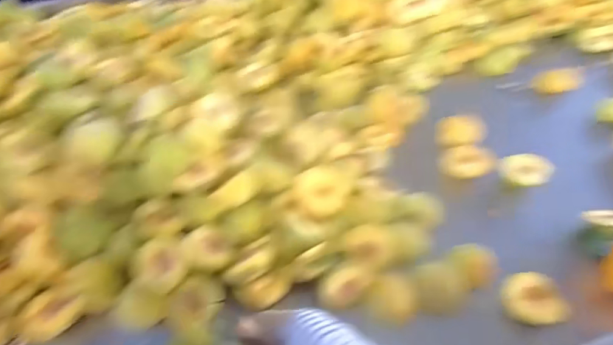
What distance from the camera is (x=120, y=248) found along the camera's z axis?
48.4 centimetres

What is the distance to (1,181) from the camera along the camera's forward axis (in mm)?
497

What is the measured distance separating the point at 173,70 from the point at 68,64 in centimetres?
15.8

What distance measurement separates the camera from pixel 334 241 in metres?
0.508

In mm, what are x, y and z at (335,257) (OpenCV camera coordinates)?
(35, 103, 500)

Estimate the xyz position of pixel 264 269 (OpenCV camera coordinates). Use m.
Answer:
(-0.050, 0.114, 0.480)

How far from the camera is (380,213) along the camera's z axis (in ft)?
1.845

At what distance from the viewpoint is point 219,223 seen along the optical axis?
1.710ft

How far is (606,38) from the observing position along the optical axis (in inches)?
36.54

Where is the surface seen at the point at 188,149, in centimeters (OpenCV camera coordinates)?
(-15.0, -3.0, 50.9)

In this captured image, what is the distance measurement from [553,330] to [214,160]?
0.454m

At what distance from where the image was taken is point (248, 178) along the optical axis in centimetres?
49.3

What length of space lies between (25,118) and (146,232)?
0.229m

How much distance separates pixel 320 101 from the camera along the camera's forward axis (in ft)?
2.412

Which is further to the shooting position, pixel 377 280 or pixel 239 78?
pixel 239 78

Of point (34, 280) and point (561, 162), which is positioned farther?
point (561, 162)

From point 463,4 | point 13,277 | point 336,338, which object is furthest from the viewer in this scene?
point 463,4

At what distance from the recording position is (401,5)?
32.03 inches

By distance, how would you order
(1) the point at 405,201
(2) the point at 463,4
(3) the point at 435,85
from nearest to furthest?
(1) the point at 405,201 < (3) the point at 435,85 < (2) the point at 463,4

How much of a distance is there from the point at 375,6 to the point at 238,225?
1.743 feet

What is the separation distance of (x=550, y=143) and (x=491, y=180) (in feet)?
0.735

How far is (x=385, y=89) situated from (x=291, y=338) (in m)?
0.554

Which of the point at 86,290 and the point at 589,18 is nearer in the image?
the point at 86,290
